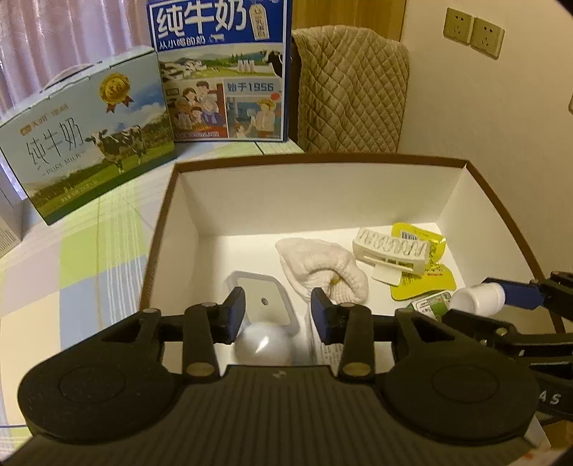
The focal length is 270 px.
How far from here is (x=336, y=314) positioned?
0.345 feet

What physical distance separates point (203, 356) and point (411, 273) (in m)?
0.26

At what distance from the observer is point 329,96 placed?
55.4cm

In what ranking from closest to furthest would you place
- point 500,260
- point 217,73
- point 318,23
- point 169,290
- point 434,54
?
1. point 169,290
2. point 500,260
3. point 217,73
4. point 318,23
5. point 434,54

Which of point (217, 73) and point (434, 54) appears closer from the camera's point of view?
point (217, 73)

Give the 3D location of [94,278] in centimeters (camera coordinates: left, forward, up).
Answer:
(24.2, 28.4, -6.4)

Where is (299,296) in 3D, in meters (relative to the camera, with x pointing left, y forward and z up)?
(-0.020, 0.278, -0.072)

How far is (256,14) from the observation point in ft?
0.97

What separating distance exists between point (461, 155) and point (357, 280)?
2.071 ft

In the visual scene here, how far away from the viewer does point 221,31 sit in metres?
0.32

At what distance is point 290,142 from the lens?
477 millimetres

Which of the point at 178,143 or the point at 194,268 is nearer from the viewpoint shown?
the point at 194,268

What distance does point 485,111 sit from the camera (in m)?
0.48

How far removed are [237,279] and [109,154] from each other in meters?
0.30

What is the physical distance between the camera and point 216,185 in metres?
0.27

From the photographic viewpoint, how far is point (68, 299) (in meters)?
0.26

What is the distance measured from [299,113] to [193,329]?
554 mm

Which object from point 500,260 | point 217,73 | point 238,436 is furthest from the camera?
point 217,73

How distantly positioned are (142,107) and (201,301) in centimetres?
29.6

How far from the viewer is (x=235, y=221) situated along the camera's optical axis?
1.030 feet

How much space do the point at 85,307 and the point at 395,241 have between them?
14.89 inches

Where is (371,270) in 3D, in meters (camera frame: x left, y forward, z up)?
(-0.110, 0.305, -0.049)

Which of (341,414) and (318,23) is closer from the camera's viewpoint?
(341,414)
